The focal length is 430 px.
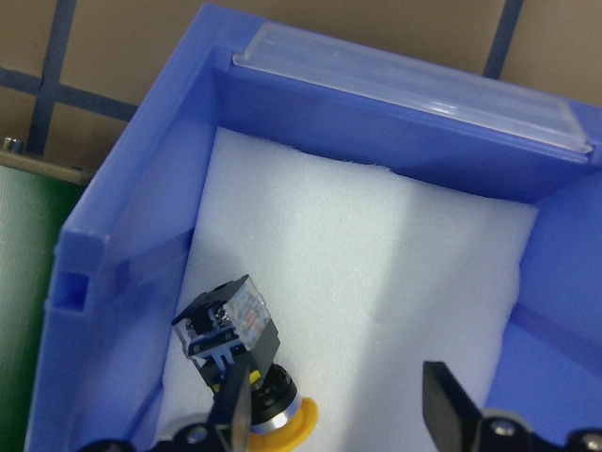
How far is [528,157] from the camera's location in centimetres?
19.0

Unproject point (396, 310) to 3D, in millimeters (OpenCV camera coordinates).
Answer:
(47, 46, 228)

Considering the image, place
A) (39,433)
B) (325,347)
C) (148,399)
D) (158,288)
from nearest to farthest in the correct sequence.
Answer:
(39,433) < (158,288) < (148,399) < (325,347)

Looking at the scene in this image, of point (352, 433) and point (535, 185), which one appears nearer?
point (535, 185)

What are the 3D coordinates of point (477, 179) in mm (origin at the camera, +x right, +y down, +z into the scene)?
(84, -22, 215)

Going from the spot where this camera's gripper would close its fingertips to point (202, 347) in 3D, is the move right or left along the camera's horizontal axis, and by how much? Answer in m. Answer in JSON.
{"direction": "left", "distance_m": 0.056}

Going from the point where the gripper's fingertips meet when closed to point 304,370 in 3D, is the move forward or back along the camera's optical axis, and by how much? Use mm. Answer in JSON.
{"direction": "forward", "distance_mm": 71}

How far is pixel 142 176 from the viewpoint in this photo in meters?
0.128

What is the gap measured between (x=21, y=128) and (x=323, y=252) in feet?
0.589

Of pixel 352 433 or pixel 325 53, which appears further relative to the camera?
pixel 352 433

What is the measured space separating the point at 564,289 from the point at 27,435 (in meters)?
0.210

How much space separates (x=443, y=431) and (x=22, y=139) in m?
0.251

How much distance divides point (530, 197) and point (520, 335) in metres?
0.070

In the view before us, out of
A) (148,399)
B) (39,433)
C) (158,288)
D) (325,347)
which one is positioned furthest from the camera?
(325,347)

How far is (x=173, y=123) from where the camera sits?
0.146m

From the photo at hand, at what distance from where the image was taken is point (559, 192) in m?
0.210

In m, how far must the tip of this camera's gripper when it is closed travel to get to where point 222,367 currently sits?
0.055

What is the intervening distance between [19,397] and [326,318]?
14.3 centimetres

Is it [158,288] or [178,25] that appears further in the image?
[178,25]

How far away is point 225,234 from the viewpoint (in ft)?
0.721

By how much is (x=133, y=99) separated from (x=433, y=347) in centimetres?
21.1

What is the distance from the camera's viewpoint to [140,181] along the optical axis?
12.8 cm

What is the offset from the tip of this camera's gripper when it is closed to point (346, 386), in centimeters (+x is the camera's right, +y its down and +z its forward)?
(1.1, 2.7, 7.3)

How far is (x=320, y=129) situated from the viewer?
20.0 cm

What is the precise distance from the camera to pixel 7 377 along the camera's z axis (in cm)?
18.4

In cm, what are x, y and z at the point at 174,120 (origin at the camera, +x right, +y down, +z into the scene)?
(-4.5, -3.5, 14.6)

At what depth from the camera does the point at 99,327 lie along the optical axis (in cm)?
12.2
